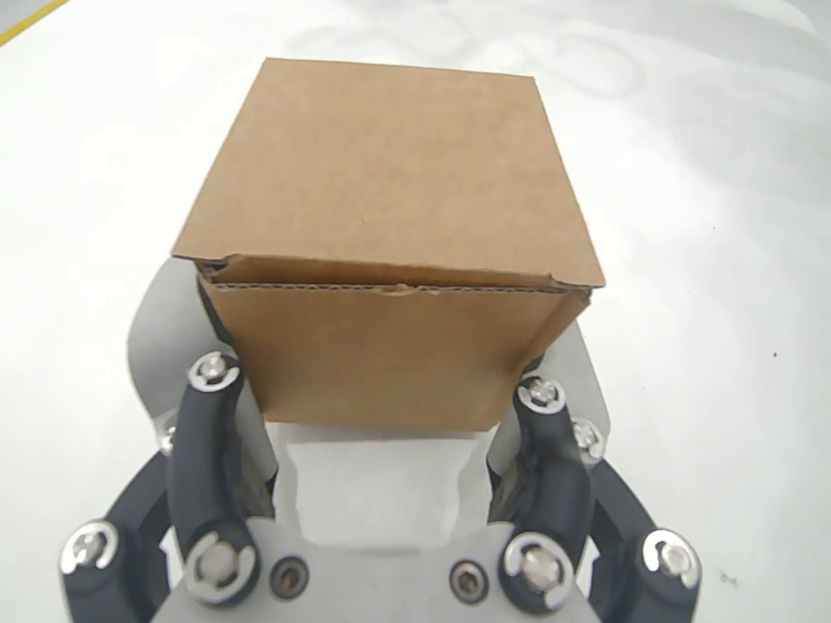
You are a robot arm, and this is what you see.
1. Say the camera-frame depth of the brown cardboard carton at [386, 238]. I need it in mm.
approximately 82 mm
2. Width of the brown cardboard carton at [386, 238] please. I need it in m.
approximately 0.081 m
